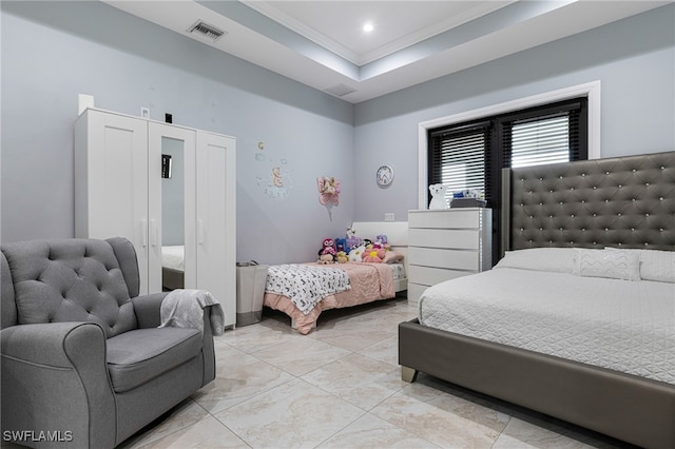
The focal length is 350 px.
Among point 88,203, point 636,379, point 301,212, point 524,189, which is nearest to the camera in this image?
point 636,379

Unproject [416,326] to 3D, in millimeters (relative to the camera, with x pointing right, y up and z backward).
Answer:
(492, -637, -2166)

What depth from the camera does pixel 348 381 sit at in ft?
7.32

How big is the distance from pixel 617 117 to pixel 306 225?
3444mm

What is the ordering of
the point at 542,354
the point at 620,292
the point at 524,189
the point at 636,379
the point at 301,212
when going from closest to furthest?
the point at 636,379 → the point at 542,354 → the point at 620,292 → the point at 524,189 → the point at 301,212

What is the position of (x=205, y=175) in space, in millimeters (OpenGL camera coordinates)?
(-1192, 442, -3117)

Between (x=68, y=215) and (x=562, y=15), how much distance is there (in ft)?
14.6

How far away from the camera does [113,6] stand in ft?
9.68

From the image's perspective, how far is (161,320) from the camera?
6.61 ft

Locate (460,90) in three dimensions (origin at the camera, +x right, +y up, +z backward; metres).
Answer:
(1.48, 1.62, -4.18)

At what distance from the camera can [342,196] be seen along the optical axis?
516 cm

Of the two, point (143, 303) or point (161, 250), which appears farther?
point (161, 250)

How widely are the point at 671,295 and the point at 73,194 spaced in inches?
161

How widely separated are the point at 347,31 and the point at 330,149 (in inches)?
62.6

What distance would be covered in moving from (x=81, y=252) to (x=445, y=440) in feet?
7.06

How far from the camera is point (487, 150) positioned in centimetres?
407

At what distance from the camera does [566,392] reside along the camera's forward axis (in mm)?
1574

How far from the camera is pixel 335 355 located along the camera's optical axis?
266cm

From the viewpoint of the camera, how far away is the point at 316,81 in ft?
14.7

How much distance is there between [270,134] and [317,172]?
878 mm

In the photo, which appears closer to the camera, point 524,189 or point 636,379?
point 636,379

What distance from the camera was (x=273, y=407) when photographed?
1909 mm

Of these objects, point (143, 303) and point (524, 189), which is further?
point (524, 189)
